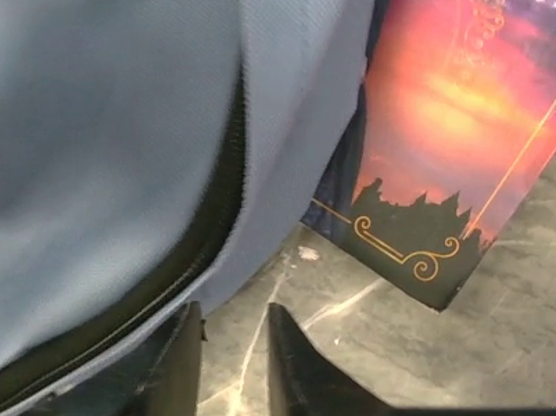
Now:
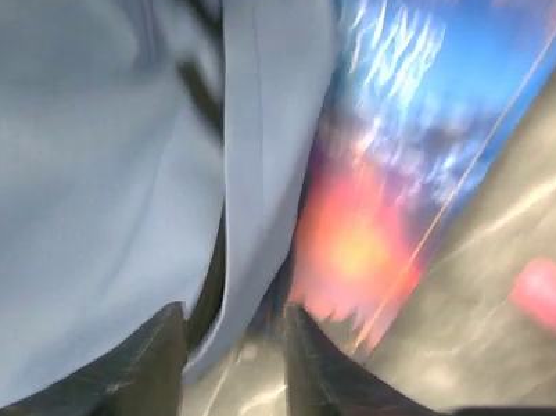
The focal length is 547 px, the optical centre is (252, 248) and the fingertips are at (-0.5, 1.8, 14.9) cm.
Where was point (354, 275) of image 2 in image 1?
[458, 141]
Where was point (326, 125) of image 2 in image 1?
out of view
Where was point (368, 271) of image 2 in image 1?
[480, 133]
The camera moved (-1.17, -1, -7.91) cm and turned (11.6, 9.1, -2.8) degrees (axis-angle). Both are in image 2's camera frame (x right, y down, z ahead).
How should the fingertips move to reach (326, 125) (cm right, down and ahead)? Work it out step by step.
Match in image 1: out of view, so can't triangulate
Depth: about 26.7 cm
Right of the camera = (x - centre x) * depth / focal length = (326 - 252) * 26.7 / 547 = 3.6 cm
Down from the camera = (y - centre y) * depth / focal length = (125 - 248) * 26.7 / 547 = -6.0 cm
From the fingertips = (right, down, depth) - fingertips = (3.6, -6.0, 26.7) - (-0.5, 1.8, 14.9) = (4.1, -7.8, 11.8) cm
Between the fingers? no
